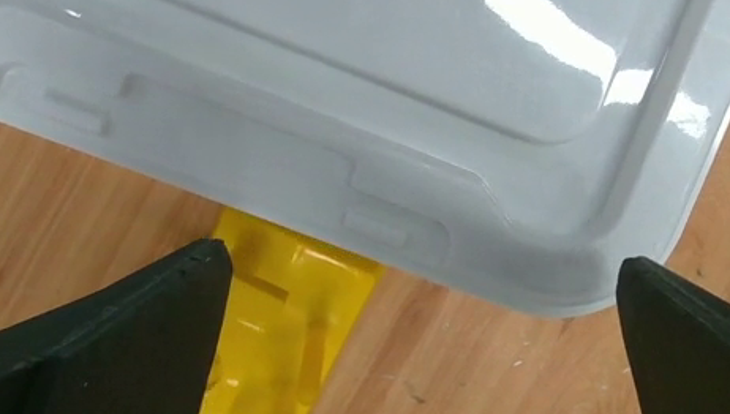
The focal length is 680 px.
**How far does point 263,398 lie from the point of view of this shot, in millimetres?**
roughly 322 millimetres

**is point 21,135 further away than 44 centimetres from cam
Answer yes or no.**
no

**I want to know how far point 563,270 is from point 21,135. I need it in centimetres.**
roughly 25.2 centimetres

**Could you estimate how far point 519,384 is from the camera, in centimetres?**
roughly 33.2 centimetres

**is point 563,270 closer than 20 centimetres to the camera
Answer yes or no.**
yes

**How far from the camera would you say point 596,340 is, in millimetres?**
roughly 327 millimetres

